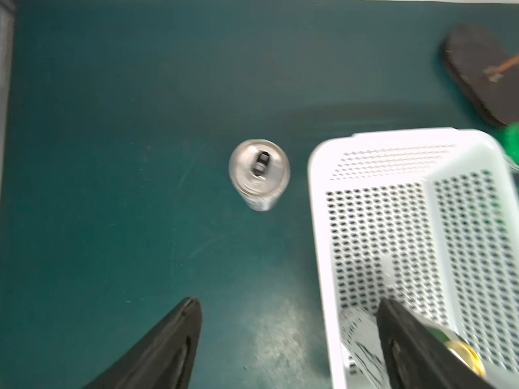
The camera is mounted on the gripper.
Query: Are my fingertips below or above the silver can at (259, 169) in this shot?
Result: below
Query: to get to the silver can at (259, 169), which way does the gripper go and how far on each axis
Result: left: 3.0 centimetres, up: 1.0 centimetres, forward: 13.3 centimetres
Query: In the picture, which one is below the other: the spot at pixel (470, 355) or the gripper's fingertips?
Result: the spot at pixel (470, 355)
